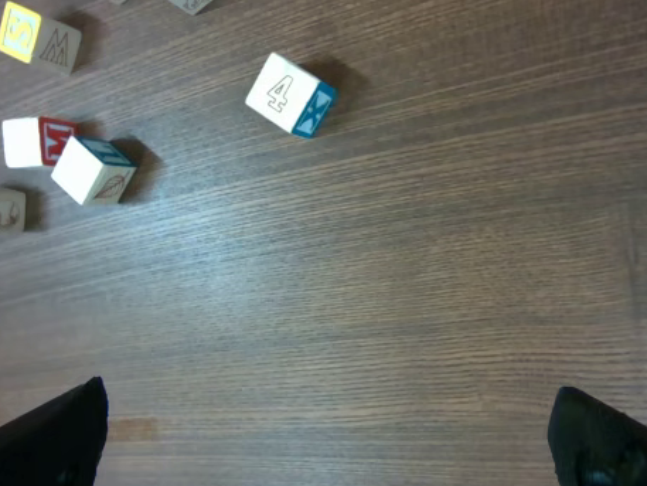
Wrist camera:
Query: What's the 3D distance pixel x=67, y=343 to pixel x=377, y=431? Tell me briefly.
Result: Around 22.6 centimetres, point to point.
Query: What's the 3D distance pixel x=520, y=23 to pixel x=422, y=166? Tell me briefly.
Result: Around 8.2 centimetres, point to point.
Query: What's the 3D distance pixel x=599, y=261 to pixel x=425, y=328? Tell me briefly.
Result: Around 9.1 centimetres, point to point.
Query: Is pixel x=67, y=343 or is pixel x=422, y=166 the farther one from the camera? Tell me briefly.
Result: Pixel x=67, y=343 is farther.
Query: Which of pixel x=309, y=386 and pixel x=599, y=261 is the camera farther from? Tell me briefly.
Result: Pixel x=309, y=386 sits farther back.
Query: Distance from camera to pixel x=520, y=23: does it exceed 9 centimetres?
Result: yes
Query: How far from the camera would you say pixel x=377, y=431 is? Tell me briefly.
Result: Somewhere near 26.2 centimetres.
